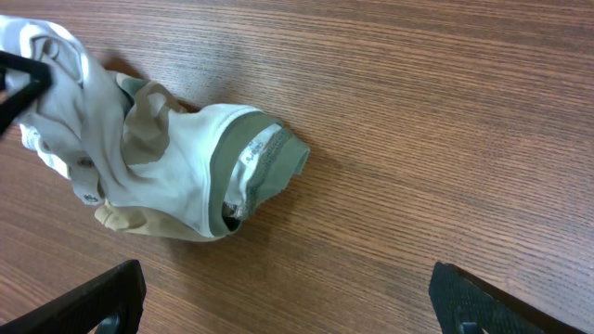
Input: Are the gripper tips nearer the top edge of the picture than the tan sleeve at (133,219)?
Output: No
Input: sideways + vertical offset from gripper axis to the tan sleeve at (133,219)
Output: Left by 10.9 cm and down by 4.6 cm
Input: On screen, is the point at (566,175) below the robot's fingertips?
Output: No
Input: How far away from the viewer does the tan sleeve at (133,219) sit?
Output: 20.2 cm
